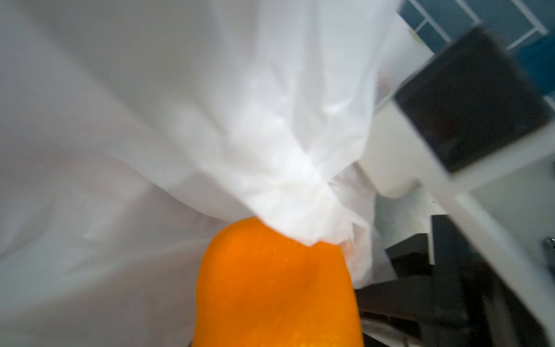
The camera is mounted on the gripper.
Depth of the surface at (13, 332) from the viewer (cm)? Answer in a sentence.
From the lens, the surface at (13, 332) is about 9.9 centimetres away.
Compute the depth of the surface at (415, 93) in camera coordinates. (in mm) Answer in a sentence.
From where the picture was taken, the surface at (415, 93) is about 68 millimetres away.
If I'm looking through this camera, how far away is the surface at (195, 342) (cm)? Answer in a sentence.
Looking through the camera, the surface at (195, 342) is about 6.2 centimetres away.
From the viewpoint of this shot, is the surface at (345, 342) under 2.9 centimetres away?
nope
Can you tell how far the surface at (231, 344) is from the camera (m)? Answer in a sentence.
In camera coordinates, the surface at (231, 344) has a depth of 0.058 metres.
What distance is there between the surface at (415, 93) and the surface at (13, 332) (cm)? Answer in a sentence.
The distance from the surface at (415, 93) to the surface at (13, 332) is 18.7 centimetres.
